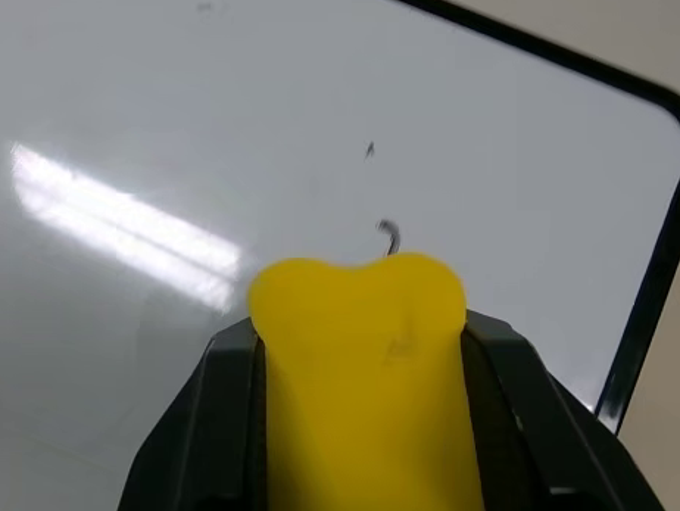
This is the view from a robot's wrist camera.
Of the surface at x=108, y=315 and the surface at x=348, y=451, the camera is farther from the surface at x=108, y=315.
Of the surface at x=415, y=34 and the yellow eraser at x=367, y=429, the camera is farther from the surface at x=415, y=34.
Of the surface at x=436, y=271 and the surface at x=275, y=198, the camera is farther from the surface at x=275, y=198.
Of the surface at x=237, y=326 and the surface at x=274, y=212, the camera is farther from the surface at x=274, y=212.
The straight-line distance between the yellow eraser at x=367, y=429 and the surface at x=274, y=212 is 0.054 meters.
